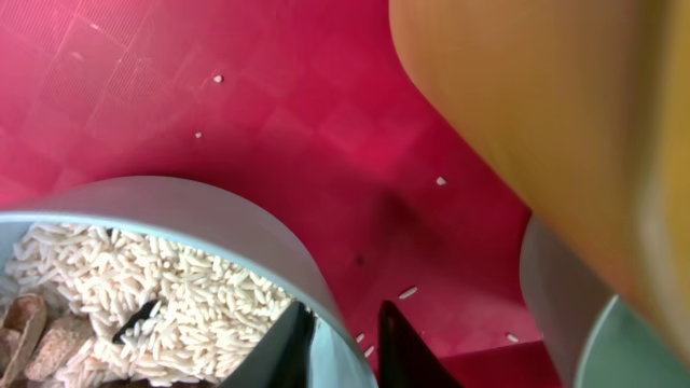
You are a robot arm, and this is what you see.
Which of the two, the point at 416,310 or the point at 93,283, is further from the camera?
The point at 416,310

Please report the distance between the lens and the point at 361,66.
9.5 cm

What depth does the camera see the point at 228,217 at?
8.3 cm

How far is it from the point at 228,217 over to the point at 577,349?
8.5 cm

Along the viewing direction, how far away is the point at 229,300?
9.5 cm

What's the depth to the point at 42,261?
8.7 cm

